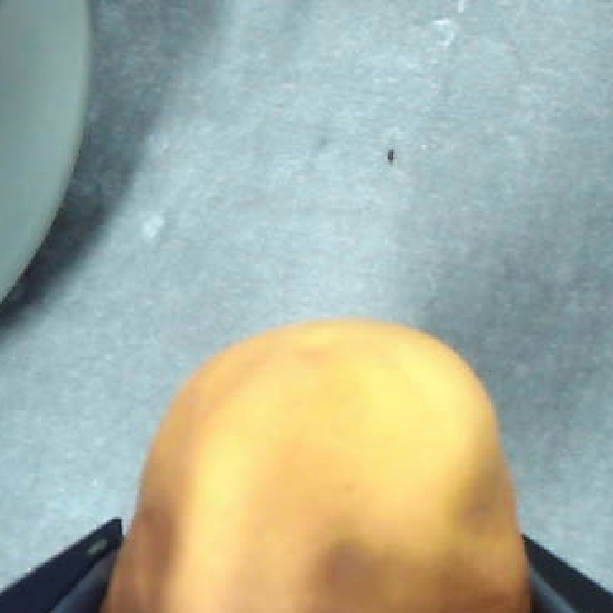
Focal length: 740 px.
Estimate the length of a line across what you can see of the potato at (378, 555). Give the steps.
Real size ≈ 5.6 cm
Opposite edges: (118, 555), (526, 555)
Apparent size = 526 - 118 = 408 px
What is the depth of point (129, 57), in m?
0.274
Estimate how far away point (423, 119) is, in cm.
25.5
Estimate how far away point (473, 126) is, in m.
0.252
